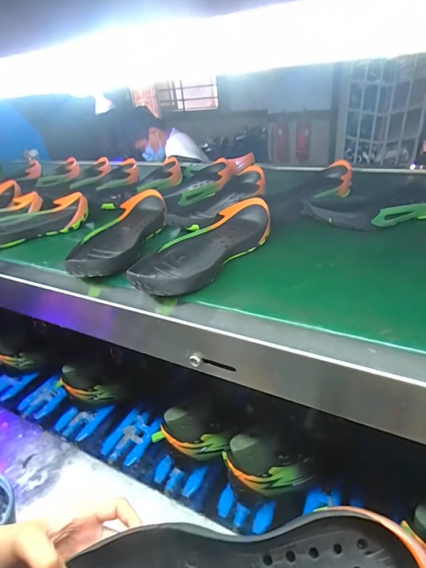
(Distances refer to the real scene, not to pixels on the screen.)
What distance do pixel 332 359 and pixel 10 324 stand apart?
1176 millimetres

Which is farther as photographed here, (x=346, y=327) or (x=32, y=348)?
(x=32, y=348)

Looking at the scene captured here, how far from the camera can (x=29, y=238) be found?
2.215 ft

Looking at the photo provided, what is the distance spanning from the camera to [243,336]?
369 mm

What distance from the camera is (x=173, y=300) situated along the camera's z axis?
17.37 inches

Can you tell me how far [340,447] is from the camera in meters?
0.599

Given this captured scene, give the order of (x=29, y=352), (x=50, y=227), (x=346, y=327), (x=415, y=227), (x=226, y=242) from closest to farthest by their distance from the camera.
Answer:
(x=346, y=327), (x=226, y=242), (x=415, y=227), (x=50, y=227), (x=29, y=352)

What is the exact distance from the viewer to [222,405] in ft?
2.147

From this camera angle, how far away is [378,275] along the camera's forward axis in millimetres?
440

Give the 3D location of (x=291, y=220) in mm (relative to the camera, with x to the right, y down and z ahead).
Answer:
(143, -115, 603)

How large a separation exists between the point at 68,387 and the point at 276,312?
59.6 centimetres

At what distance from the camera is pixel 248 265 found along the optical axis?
51.6 cm

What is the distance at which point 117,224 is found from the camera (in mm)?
630

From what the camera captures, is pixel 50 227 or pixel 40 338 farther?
pixel 40 338

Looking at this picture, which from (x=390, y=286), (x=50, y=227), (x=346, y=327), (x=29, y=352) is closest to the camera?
(x=346, y=327)

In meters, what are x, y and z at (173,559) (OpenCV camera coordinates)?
(-0.033, 0.230, 0.277)

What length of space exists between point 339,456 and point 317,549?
15.11 inches

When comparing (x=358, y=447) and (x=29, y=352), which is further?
(x=29, y=352)

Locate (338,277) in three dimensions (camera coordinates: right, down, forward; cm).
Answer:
(17.0, -0.9, 44.9)

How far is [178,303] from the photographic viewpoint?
1.434 feet

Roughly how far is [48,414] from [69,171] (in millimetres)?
723

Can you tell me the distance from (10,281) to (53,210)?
0.239m

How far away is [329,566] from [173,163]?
866 mm
